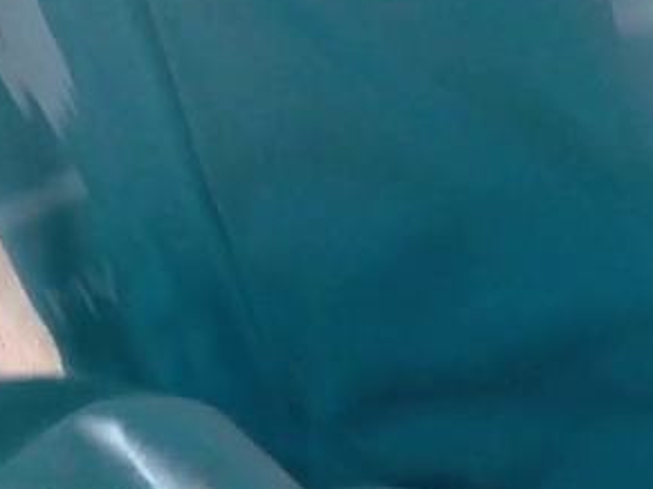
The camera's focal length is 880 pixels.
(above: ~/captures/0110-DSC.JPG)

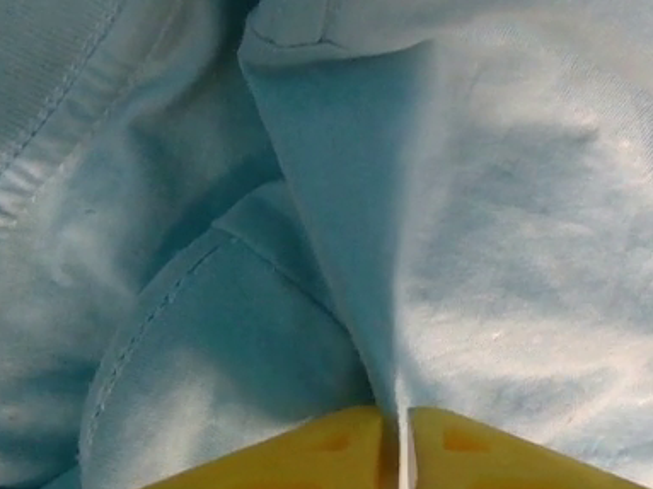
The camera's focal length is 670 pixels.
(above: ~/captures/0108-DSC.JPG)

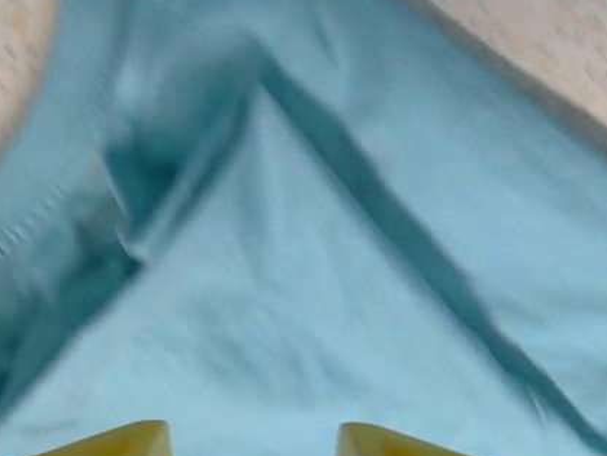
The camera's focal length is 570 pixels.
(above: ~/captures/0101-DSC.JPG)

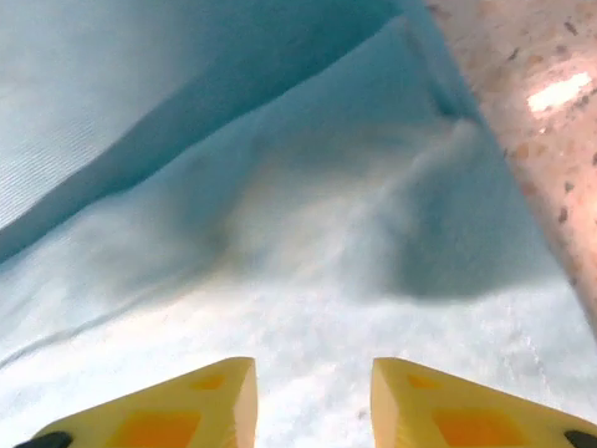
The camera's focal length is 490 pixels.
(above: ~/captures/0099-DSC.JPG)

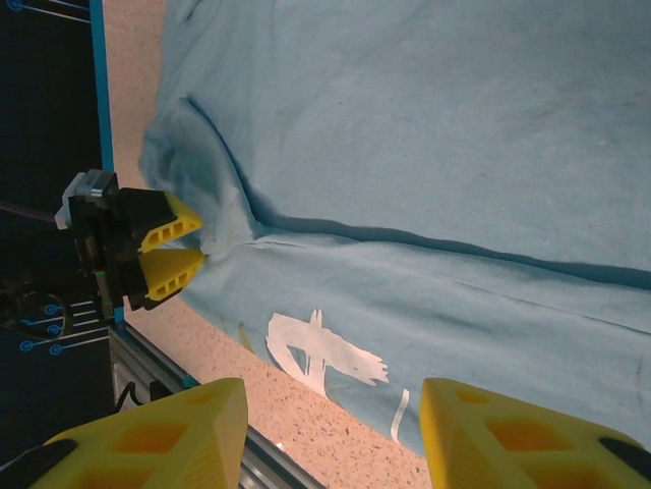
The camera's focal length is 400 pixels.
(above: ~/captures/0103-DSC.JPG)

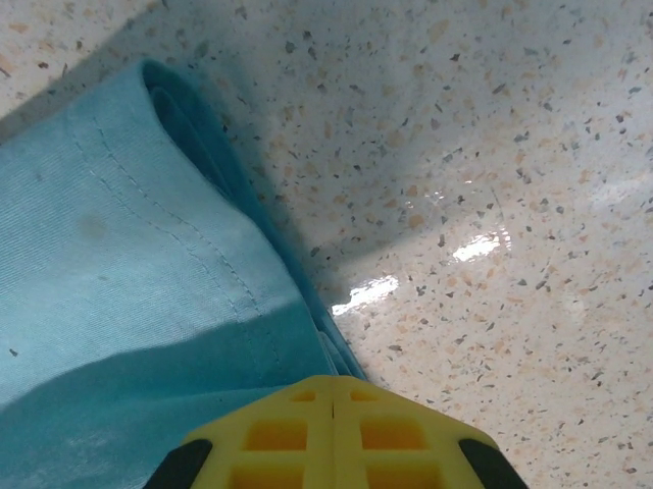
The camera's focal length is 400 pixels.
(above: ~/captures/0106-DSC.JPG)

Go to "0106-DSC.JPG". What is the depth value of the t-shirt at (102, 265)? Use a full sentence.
The t-shirt at (102, 265) has a depth from the camera of 10.5 centimetres.
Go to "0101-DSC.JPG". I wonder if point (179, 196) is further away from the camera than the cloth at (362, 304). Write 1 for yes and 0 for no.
0
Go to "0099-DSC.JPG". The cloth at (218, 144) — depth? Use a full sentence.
The range from the camera to the cloth at (218, 144) is 9.0 centimetres.
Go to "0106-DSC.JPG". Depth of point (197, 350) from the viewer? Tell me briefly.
Point (197, 350) is at a depth of 11.8 centimetres.
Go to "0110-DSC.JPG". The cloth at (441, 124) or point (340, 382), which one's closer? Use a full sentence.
Comparing point (340, 382) with the cloth at (441, 124), the nearer to the camera is the cloth at (441, 124).
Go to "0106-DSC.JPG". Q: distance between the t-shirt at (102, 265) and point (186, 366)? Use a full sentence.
Measured in 3D, the distance from the t-shirt at (102, 265) to point (186, 366) is 3.9 centimetres.
